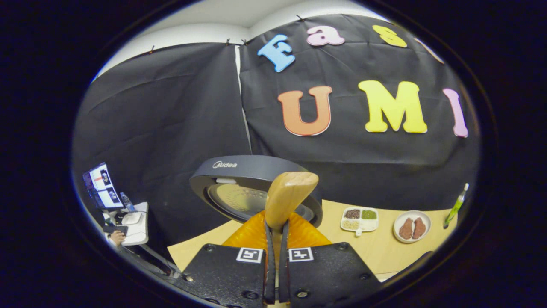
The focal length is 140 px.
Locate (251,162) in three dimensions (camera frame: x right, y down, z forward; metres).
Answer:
(-0.024, 0.007, 0.141)

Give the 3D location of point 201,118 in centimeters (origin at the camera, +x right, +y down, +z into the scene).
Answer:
(-50.4, -29.8, 81.7)

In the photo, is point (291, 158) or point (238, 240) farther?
point (291, 158)

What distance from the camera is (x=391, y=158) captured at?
479 mm

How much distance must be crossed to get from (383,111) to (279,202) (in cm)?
68.7

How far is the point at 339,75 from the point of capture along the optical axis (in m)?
0.529

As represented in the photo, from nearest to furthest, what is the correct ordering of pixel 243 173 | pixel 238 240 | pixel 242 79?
1. pixel 238 240
2. pixel 243 173
3. pixel 242 79

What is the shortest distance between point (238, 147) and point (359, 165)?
71.0 centimetres

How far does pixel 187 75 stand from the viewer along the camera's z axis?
27.97 inches

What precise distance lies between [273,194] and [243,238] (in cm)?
4.6

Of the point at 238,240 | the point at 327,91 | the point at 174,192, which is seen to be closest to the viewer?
the point at 238,240

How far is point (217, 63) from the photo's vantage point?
0.687m

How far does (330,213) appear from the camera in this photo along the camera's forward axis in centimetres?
52.9

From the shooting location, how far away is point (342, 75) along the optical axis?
1.712ft

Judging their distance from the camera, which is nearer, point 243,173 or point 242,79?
point 243,173

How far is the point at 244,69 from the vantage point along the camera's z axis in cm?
75.9

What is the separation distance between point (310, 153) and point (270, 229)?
670 mm

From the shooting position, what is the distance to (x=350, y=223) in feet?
1.380

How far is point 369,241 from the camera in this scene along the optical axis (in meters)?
0.299

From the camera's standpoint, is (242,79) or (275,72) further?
(242,79)

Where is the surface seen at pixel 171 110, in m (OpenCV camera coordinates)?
(-0.775, -0.395, 0.757)

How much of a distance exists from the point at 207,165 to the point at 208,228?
1.300 meters

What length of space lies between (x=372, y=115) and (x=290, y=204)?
66.3cm
